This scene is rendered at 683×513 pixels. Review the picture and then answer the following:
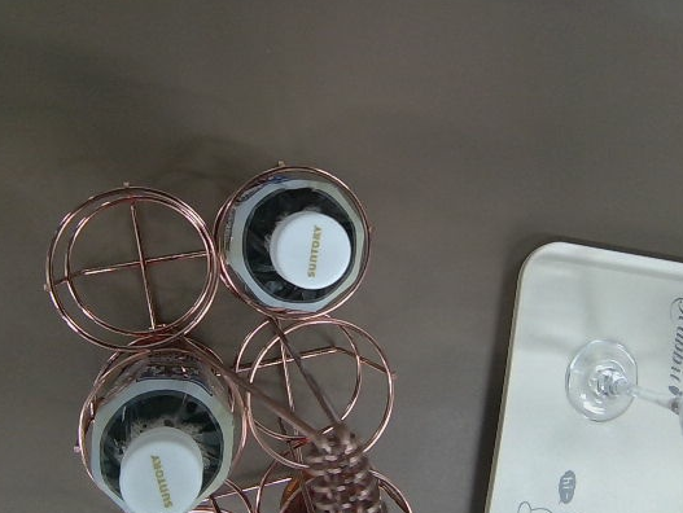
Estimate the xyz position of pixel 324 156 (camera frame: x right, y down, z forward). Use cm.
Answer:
(-1.3, -7.5, 45.2)

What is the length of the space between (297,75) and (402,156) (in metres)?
0.10

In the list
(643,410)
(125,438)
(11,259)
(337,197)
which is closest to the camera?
(125,438)

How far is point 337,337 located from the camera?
0.46 m

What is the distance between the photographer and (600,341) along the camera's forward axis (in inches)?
20.33

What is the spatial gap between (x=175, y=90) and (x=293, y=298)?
228 mm

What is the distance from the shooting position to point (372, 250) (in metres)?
0.46

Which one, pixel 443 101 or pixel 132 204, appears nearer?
pixel 132 204

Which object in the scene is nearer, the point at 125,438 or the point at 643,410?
the point at 125,438

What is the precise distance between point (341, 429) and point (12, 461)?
0.34m

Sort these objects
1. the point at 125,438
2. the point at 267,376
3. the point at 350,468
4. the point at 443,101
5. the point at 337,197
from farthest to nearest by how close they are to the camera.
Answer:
1. the point at 443,101
2. the point at 267,376
3. the point at 337,197
4. the point at 125,438
5. the point at 350,468

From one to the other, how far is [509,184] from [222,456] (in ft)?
1.10

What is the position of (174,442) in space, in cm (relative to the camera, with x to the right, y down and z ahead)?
(-6.2, 6.9, 21.9)

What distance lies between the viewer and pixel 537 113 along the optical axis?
500 mm

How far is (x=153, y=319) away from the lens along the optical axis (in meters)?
0.41

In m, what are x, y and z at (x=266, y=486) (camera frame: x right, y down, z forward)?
(-0.056, 0.171, 0.442)

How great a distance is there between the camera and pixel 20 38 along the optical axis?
0.39 meters

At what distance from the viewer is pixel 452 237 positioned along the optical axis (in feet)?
1.58

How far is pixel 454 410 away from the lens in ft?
1.59

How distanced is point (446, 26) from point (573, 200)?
0.578 ft

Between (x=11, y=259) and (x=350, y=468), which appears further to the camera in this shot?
(x=11, y=259)

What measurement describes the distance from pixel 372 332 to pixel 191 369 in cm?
20.4

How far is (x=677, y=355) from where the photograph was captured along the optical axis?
0.54 m
